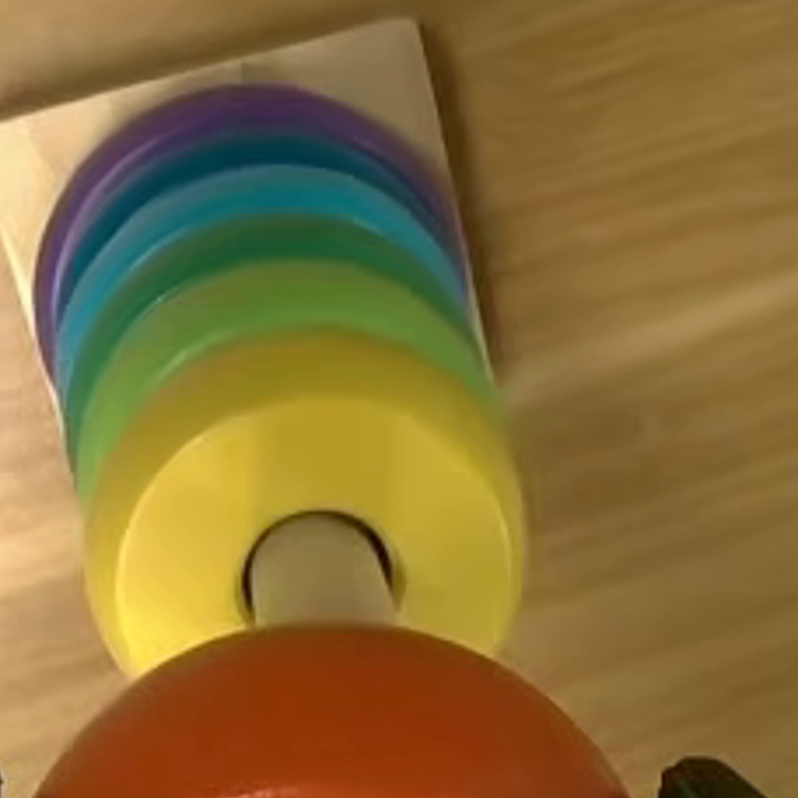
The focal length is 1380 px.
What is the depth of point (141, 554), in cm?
14.4
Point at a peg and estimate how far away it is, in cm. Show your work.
Location: (323, 575)
Edges: (246, 568), (390, 568)
Span in pixels = 390 - 246 = 144 px
Actual span: about 1.5 cm
Depth = focal length * actual span / span in pixels = 1380 * 1.5 / 144 = 14.4 cm
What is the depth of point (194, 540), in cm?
14.3
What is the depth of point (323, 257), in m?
0.173
